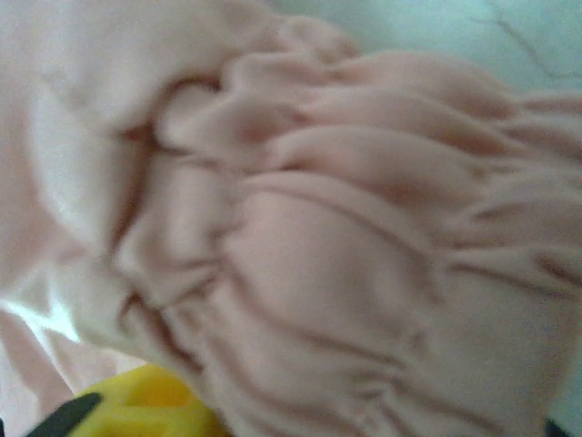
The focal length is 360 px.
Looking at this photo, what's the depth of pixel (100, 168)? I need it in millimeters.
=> Looks like 79 mm.
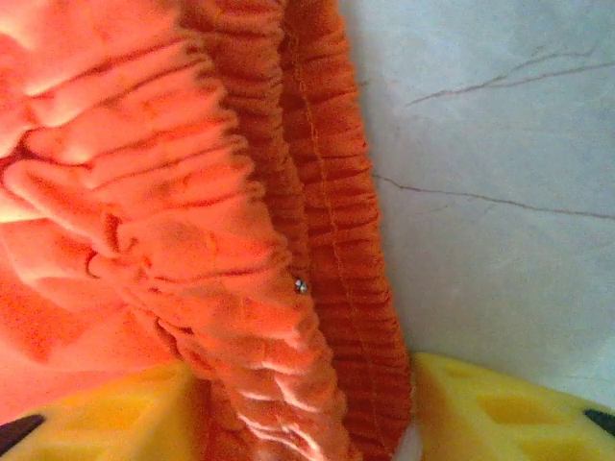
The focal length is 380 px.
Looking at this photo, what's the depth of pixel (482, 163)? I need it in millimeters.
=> Looks like 65 mm.
